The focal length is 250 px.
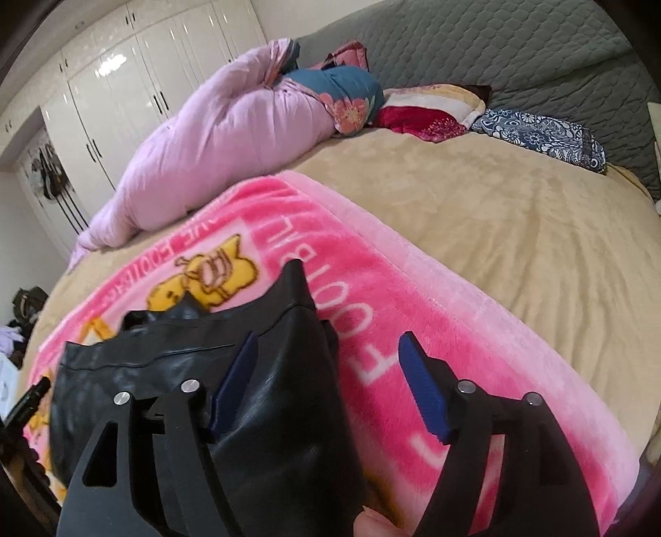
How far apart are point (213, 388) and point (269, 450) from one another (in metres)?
0.068

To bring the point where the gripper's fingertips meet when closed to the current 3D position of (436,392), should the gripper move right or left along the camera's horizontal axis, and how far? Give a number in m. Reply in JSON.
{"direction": "right", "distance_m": 0.034}

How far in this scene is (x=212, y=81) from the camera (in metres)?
0.499

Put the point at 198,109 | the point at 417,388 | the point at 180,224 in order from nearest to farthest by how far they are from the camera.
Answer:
the point at 417,388, the point at 198,109, the point at 180,224

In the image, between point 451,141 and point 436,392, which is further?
point 451,141

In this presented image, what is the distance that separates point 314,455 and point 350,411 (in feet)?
0.183

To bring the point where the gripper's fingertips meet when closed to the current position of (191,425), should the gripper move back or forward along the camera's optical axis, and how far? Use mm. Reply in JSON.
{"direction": "back", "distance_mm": 76}

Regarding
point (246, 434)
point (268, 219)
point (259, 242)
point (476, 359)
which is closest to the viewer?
point (246, 434)

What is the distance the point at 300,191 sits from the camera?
443mm

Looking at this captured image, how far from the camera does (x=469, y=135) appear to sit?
513 mm

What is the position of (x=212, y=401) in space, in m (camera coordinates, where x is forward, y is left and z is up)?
(0.067, 0.037, -0.041)

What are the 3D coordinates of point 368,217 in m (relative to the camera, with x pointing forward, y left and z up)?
(0.321, -0.051, 0.071)

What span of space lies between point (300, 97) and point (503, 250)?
2.275 ft

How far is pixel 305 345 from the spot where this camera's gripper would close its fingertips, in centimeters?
2.9

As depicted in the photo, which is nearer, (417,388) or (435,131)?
(417,388)

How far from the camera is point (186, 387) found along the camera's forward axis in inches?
2.70

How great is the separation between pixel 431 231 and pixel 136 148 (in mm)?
2630

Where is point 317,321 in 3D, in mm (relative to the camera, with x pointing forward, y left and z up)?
(168, 8, -33)

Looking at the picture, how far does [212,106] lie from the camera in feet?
1.633

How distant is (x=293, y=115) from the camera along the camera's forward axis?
62.0cm

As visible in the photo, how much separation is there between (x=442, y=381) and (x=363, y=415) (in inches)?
4.03

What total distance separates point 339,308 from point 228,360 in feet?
0.505

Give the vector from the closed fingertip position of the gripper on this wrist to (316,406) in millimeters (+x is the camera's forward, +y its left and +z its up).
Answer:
(0, 8, -39)

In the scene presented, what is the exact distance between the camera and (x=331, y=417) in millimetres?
128

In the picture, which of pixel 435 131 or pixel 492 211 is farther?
pixel 435 131

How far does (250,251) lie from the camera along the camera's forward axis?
13.65 inches

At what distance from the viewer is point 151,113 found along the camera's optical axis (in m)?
1.584
